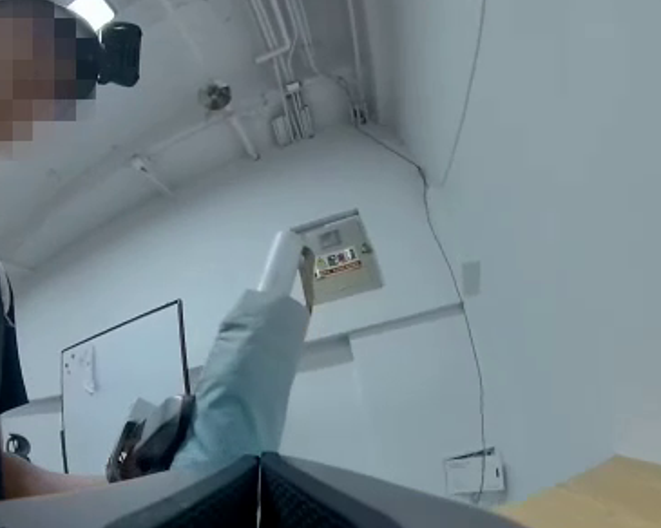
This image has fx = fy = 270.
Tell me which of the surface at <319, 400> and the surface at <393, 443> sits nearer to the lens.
the surface at <393, 443>
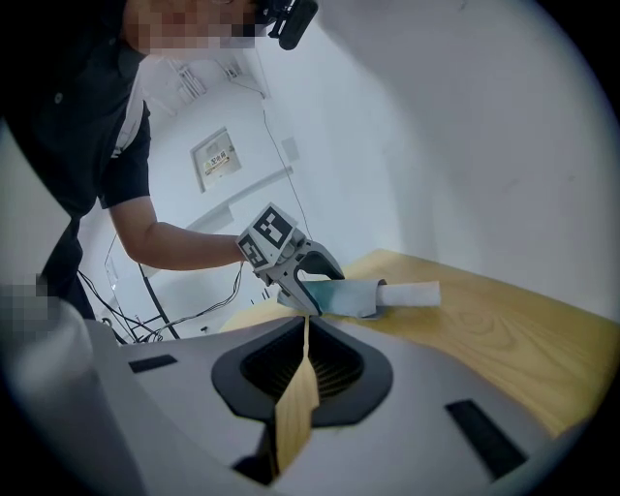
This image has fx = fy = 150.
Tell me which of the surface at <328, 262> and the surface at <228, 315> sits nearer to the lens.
the surface at <328, 262>
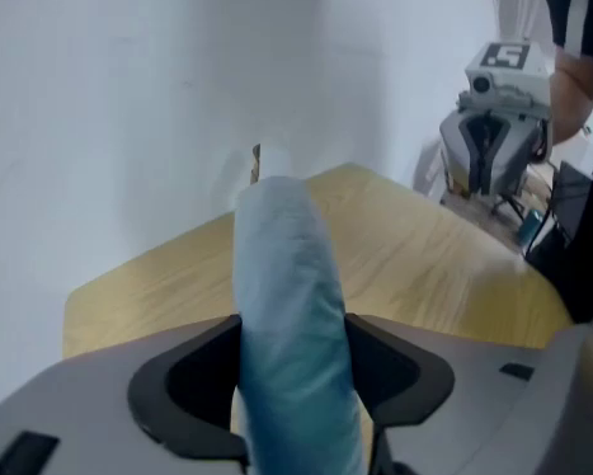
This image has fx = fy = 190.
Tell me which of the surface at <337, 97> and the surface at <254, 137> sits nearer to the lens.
the surface at <254, 137>
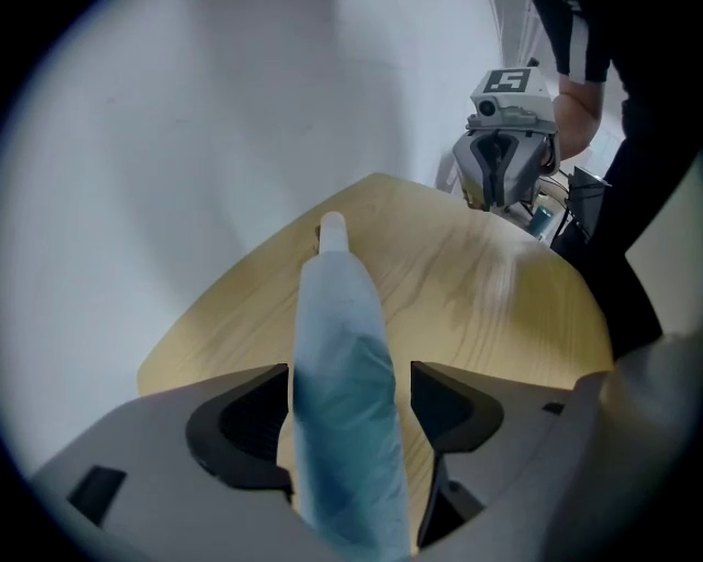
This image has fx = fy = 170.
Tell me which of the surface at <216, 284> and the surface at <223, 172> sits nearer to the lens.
the surface at <223, 172>
